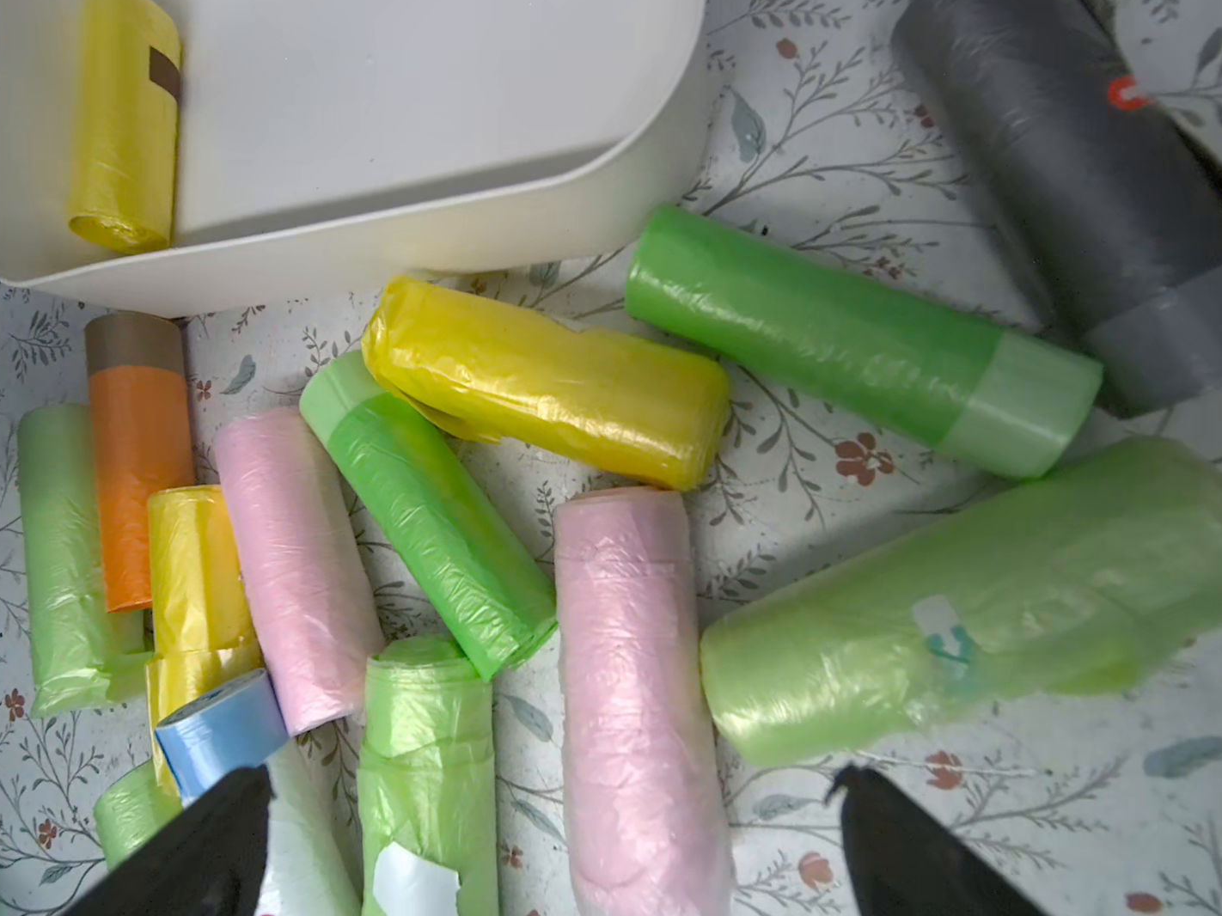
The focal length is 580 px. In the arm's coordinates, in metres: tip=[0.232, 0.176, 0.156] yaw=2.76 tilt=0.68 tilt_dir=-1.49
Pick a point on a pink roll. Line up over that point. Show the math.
Pink roll: pixel (638, 708)
Where the gripper would land: (671, 677)
Error right in the picture ≈ -0.010 m
Error up in the picture ≈ -0.009 m
Picture right, in the arm's axes = (cos(yaw), sin(yaw)) = (cos(2.76), sin(2.76)) = (-0.928, 0.372)
Picture up, in the arm's axes = (-sin(yaw), cos(yaw)) = (-0.372, -0.928)
Move = error right × picture right + error up × picture up = -0.010 × (-0.928, 0.372) + (-0.009) × (-0.372, -0.928) = (0.013, 0.005) m
New position = tip + move = (0.232, 0.176) + (0.013, 0.005) = (0.245, 0.181) m
Distance to move = √(0.013² + 0.005²) = 0.014 m
Lined up to begin with (within 0.02 m)? 0.014 < 0.02, so yes
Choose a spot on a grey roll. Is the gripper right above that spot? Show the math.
Grey roll: pixel (1098, 192)
Where the gripper would land: (671, 677)
Error right in the picture ≈ 0.129 m
Error up in the picture ≈ 0.139 m
Picture right, in the arm's axes = (cos(yaw), sin(yaw)) = (cos(2.76), sin(2.76)) = (-0.928, 0.372)
Picture up, in the arm's axes = (-sin(yaw), cos(yaw)) = (-0.372, -0.928)
Move = error right × picture right + error up × picture up = 0.129 × (-0.928, 0.372) + 0.139 × (-0.372, -0.928) = (-0.171, -0.081) m
New position = tip + move = (0.232, 0.176) + (-0.171, -0.081) = (0.061, 0.095) m
Distance to move = √((-0.171)² + (-0.081)²) = 0.189 m
Lined up (within 0.02 m)? 0.189 ≥ 0.02, so no
